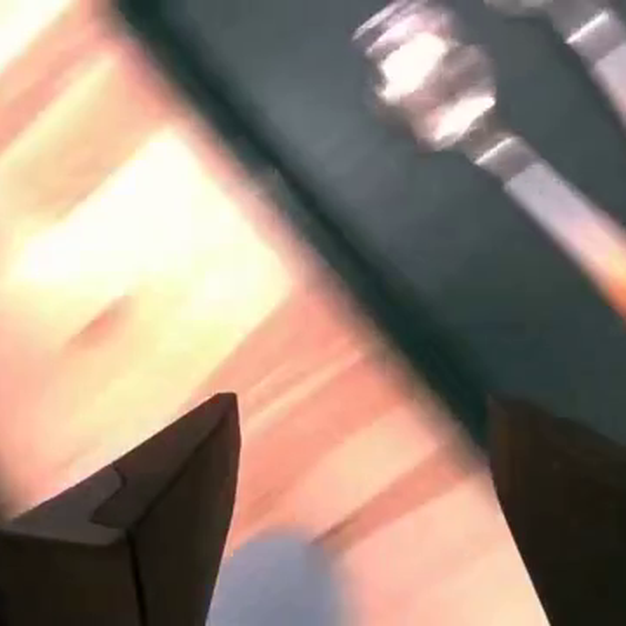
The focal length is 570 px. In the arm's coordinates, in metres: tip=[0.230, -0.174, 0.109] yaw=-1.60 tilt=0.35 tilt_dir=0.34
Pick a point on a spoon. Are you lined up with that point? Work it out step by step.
Spoon: at (435, 86)
Where the gripper would land: (374, 358)
Error right in the image ≈ 0.026 m
Error up in the image ≈ 0.112 m
Image right, in the arm's axes = (cos(yaw), sin(yaw)) = (cos(-1.60), sin(-1.60)) = (-0.029, -1.000)
Image up, in the arm's axes = (-sin(yaw), cos(yaw)) = (1.000, -0.029)
Move = error right · image right + error up · image up = 0.026 · (-0.029, -1.000) + 0.112 · (1.000, -0.029) = (0.111, -0.029) m
Target = tip + move = (0.230, -0.174) + (0.111, -0.029) = (0.341, -0.203) m
Length of the move = √(0.111² + (-0.029)²) = 0.115 m
Lined up (within 0.02 m)? 0.115 ≥ 0.02, so no
